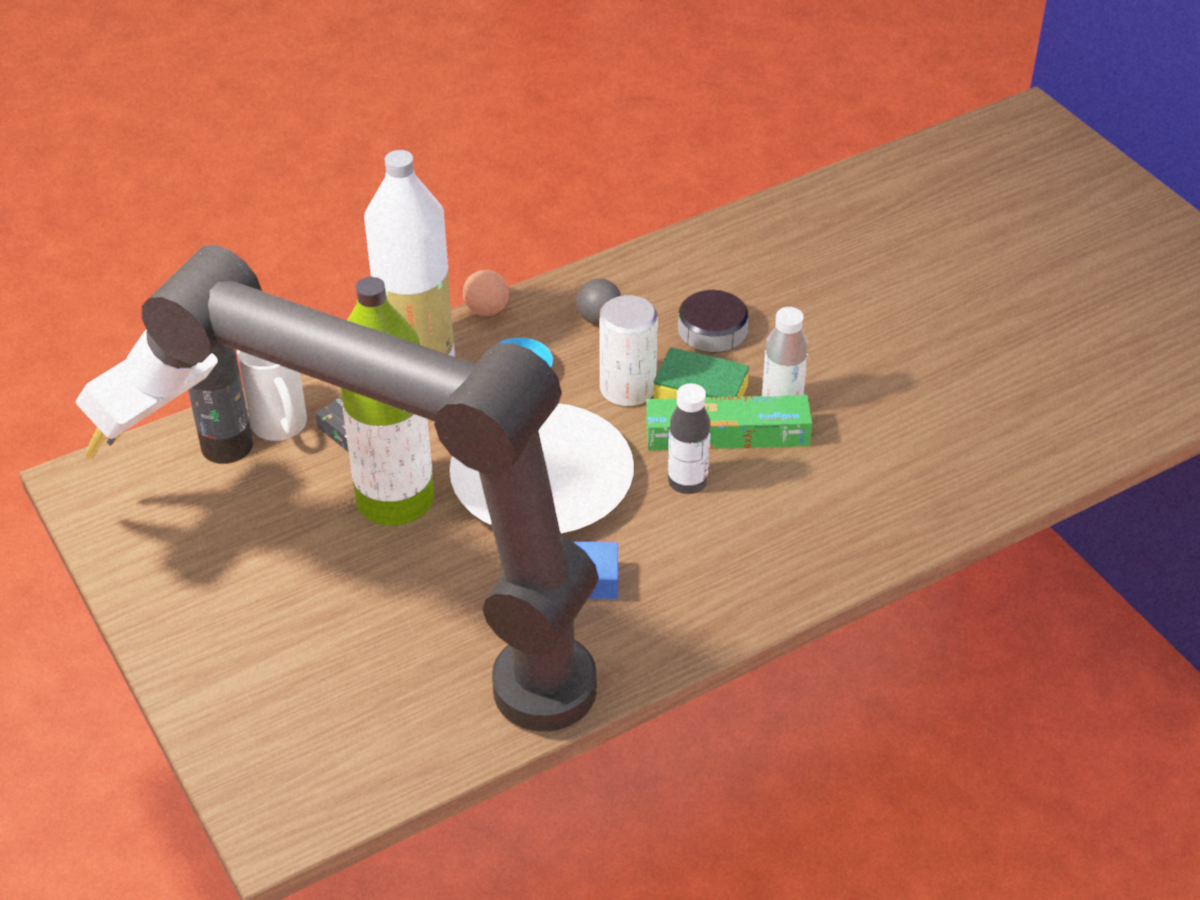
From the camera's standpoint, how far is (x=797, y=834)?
8.861 feet

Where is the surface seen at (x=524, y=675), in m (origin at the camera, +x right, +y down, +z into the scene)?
(-0.075, 0.224, 1.912)

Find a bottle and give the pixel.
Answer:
(689, 441)

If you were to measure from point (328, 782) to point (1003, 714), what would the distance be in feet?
4.226

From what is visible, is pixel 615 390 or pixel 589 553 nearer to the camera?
pixel 589 553

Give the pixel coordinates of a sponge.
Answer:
(700, 373)

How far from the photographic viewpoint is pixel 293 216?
3.681 m

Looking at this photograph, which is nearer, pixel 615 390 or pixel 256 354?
pixel 256 354

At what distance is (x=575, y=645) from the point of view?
1969 mm

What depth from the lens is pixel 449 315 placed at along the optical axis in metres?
2.241

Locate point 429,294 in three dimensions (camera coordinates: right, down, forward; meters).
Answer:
(-0.194, -0.177, 2.184)

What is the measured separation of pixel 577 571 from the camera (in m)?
1.845

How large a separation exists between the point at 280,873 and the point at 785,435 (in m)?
0.766

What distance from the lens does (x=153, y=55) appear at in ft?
13.340

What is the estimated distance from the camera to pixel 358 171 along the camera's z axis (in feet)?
12.402

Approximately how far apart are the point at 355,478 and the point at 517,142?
185.5cm

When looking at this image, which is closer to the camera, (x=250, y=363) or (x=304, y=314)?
(x=304, y=314)

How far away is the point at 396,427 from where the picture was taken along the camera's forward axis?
79.91 inches

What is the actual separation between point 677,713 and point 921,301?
786 millimetres
